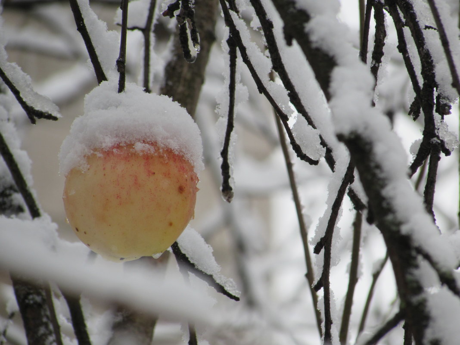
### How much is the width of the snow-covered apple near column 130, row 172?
69 mm.

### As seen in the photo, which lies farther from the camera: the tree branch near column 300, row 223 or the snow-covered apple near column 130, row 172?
The tree branch.

